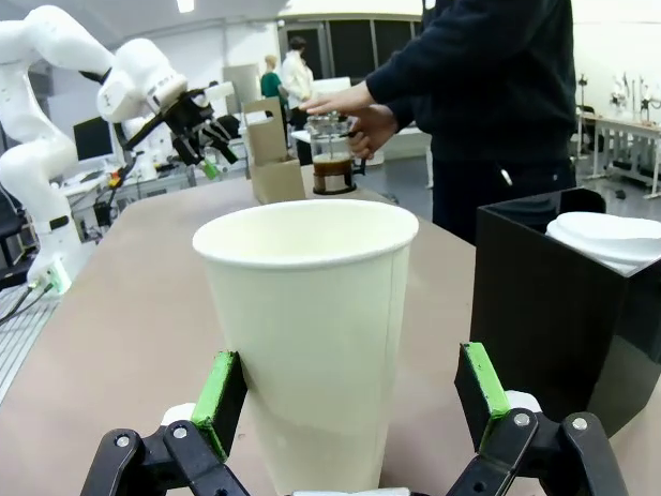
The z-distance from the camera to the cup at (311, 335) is 11.6 centimetres.
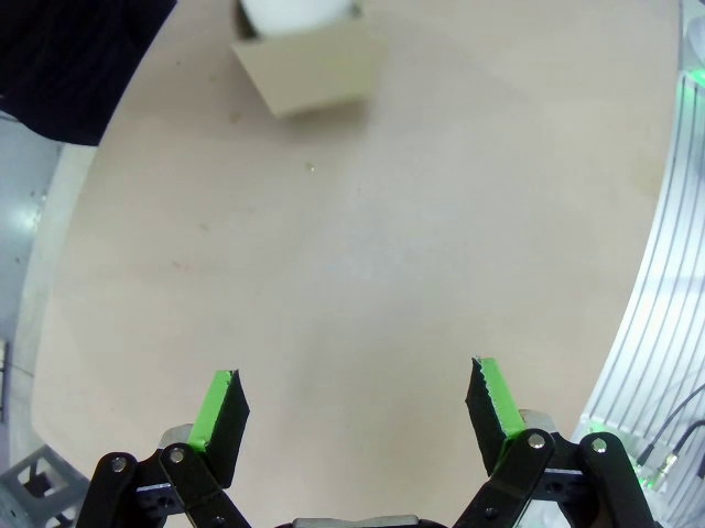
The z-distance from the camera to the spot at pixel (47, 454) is 130.0 centimetres.
